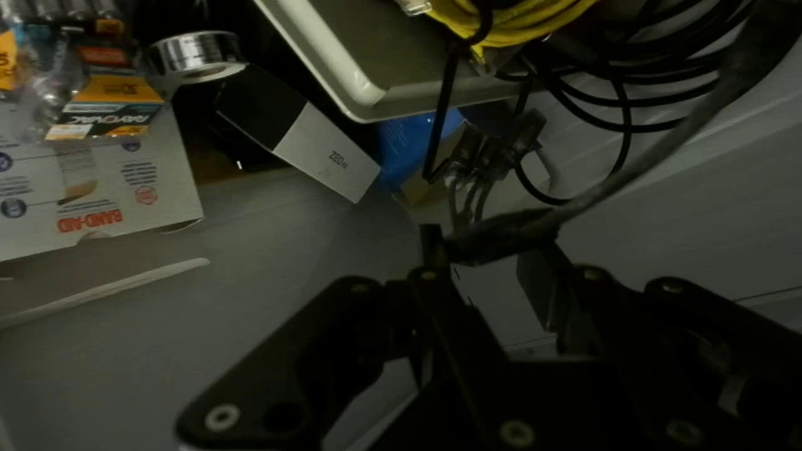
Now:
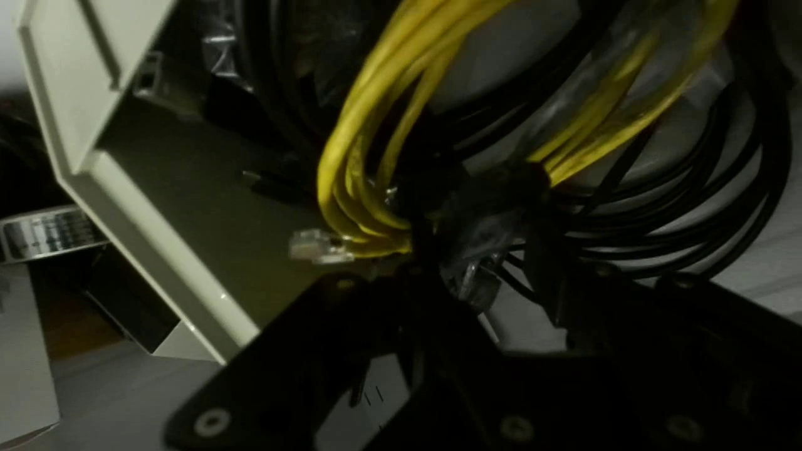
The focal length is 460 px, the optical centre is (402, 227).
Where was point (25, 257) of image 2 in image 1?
[178, 69]
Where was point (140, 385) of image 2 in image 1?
[250, 213]
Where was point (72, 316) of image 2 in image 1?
[199, 150]
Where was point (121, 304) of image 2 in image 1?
[246, 115]
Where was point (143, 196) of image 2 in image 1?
out of view
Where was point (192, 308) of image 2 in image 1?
[319, 61]
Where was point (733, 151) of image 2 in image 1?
out of view
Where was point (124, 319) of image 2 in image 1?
[249, 127]
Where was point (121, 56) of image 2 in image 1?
out of view
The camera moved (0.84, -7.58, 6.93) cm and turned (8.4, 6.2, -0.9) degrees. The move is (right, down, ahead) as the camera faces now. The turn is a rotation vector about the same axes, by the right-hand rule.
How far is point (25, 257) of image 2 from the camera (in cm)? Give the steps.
Match in image 1: (178, 69)
Lens distortion: small
With the camera's turn undone = (178, 69) rotated by (-8.4, -6.2, 0.9) degrees = (126, 130)
Parallax in y = 130 - 257 = -127 px
Pixels from centre = 130 - 227 = -97 px
Depth = (focal length * move down - pixels from centre * move ahead) / parallax = (460 * (-7.58) - (-97) * 6.93) / (-127) = (-3486.8 - (-672.21)) / (-127) = -2814.59 / (-127) = 22.2 cm
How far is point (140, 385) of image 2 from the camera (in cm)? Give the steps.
Match in image 1: (250, 213)
Lens distortion: small
With the camera's turn undone = (250, 213) rotated by (-8.4, -6.2, 0.9) degrees = (191, 279)
Parallax in y = 279 - 385 = -106 px
Pixels from centre = 279 - 227 = 52 px
Depth = (focal length * move down - pixels from centre * move ahead) / parallax = (460 * (-7.58) - 52 * 6.93) / (-106) = (-3486.8 - 360.36) / (-106) = -3847.16 / (-106) = 36.3 cm
